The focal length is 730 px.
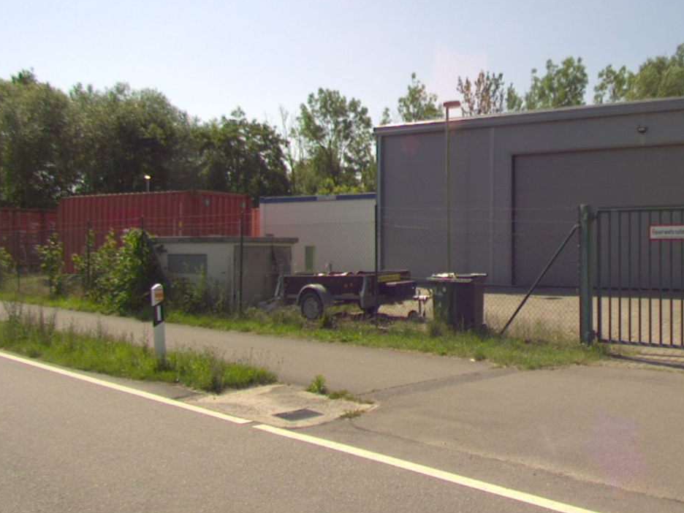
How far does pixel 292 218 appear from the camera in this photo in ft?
85.2

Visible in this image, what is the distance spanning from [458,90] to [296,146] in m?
17.5

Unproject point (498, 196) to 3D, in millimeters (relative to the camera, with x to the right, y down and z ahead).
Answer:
(4133, -1527, 18907)

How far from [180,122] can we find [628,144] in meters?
55.8

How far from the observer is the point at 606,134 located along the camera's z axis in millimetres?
17161

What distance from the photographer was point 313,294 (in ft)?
45.4

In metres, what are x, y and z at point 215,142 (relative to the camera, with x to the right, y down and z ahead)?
(-10.74, -9.64, 65.11)

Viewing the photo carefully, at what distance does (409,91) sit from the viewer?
60.5m

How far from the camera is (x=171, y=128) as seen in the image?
212 ft

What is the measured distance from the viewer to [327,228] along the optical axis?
25.1 m

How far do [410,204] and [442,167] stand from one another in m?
1.44

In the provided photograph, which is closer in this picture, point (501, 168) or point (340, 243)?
point (501, 168)

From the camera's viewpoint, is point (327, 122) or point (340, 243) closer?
point (340, 243)

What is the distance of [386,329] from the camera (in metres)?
12.2

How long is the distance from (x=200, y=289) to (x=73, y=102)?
194ft

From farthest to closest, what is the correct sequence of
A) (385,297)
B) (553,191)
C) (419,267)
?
(419,267)
(553,191)
(385,297)

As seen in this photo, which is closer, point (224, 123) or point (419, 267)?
point (419, 267)

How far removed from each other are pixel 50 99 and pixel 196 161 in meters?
13.2

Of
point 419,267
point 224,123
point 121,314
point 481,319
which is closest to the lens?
point 481,319

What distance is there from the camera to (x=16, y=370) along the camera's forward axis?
32.1 ft

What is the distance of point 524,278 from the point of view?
18.6m

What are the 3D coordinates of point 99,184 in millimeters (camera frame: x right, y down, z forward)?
(-19627, -5781, 63394)

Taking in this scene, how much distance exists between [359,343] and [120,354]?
10.7 feet
